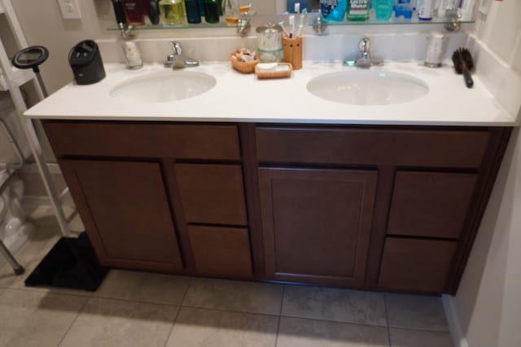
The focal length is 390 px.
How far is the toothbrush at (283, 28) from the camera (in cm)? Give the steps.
Edges: (280, 21), (289, 36)
Physical size across the view ≈ 6.3 cm
Size in the image = √((289 − 280)² + (36 − 21)²) = 17 px
Distance = focal length × physical size ÷ size in the image = 390 × 6.3 ÷ 17 = 144.5 cm
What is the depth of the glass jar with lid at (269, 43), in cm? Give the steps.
Edges: (269, 23), (269, 62)
Physical size across the view ≈ 14.1 cm
Size in the image = 62 − 23 = 39 px
Distance = focal length × physical size ÷ size in the image = 390 × 14.1 ÷ 39 = 141.0 cm
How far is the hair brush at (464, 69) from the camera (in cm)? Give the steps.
Edges: (459, 47), (469, 88)
Physical size across the view ≈ 13.9 cm
Size in the image = √((469 − 459)² + (88 − 47)²) = 42 px
Distance = focal length × physical size ÷ size in the image = 390 × 13.9 ÷ 42 = 129.1 cm
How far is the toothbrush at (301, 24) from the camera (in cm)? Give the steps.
Edges: (304, 8), (296, 37)
Physical size across the view ≈ 10.7 cm
Size in the image = √((304 − 296)² + (37 − 8)²) = 30 px
Distance = focal length × physical size ÷ size in the image = 390 × 10.7 ÷ 30 = 139.1 cm
